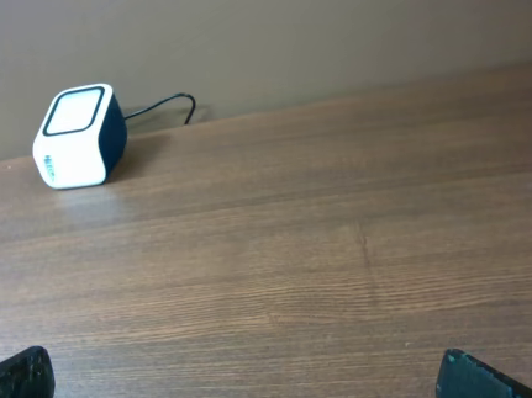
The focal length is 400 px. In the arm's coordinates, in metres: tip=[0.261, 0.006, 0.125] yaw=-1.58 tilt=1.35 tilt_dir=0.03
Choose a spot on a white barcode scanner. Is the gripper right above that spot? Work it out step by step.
White barcode scanner: pixel (80, 139)
Spot straight below the gripper: below the image
Offset right in the image ≈ -0.214 m
Offset up in the image ≈ 0.373 m
Image right, in the arm's axes = (cos(yaw), sin(yaw)) = (cos(-1.58), sin(-1.58)) = (-0.009, -1.000)
Image up, in the arm's axes = (-sin(yaw), cos(yaw)) = (1.000, -0.009)
Move = offset right × image right + offset up × image up = -0.214 × (-0.009, -1.000) + 0.373 × (1.000, -0.009) = (0.375, 0.211) m
Goal = tip + move = (0.261, 0.006) + (0.375, 0.211) = (0.636, 0.217) m
Distance to move = √(0.375² + 0.211²) = 0.430 m
Lined up (within 0.02 m)? 0.430 ≥ 0.02, so no
